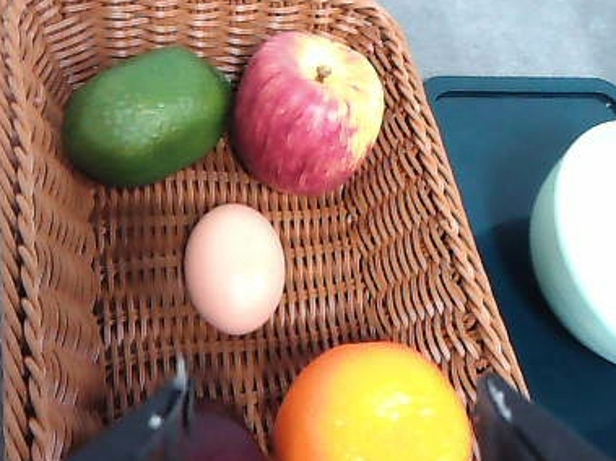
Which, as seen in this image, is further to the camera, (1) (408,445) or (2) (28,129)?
(2) (28,129)

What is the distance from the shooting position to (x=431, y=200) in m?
0.352

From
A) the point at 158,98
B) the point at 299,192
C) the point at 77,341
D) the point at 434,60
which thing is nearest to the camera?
the point at 77,341

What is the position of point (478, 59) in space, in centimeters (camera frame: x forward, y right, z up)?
(48.9, 11.4, 11.5)

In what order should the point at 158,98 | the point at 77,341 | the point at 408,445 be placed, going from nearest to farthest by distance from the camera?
the point at 408,445 → the point at 77,341 → the point at 158,98

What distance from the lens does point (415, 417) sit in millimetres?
281

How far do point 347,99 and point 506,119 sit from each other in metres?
0.173

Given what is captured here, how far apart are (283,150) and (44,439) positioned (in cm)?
15.7

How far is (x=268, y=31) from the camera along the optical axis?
1.272 feet

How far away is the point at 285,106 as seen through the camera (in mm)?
328

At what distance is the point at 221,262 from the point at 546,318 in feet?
0.642

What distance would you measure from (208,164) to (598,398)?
0.242 metres

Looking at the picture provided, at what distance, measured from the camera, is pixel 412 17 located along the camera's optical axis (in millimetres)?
490

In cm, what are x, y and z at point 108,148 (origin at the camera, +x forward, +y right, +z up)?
(32.1, -8.6, 3.5)

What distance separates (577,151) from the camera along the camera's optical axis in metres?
0.394

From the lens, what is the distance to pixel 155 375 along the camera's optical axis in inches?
12.79

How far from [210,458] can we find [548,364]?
213mm

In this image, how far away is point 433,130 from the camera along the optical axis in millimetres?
364

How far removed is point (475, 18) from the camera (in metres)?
0.507

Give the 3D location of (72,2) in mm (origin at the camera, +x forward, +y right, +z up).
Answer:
(349, -109, 106)

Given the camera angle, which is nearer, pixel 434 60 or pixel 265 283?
pixel 265 283

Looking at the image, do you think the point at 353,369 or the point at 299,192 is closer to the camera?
the point at 353,369

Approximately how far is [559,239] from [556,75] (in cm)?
19.5
